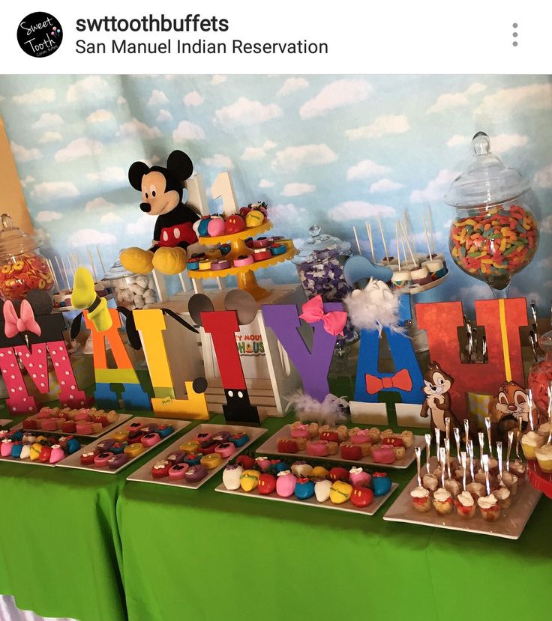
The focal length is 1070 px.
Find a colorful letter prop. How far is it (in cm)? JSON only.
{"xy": [497, 344], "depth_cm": 244.1}
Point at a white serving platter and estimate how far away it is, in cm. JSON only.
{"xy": [313, 500], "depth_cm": 234.6}
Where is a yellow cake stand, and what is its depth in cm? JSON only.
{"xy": [242, 251], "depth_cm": 283.5}
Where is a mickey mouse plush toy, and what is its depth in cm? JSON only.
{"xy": [166, 213], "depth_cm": 300.1}
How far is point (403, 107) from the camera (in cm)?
285.6
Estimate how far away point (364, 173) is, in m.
2.95
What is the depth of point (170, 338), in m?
2.91
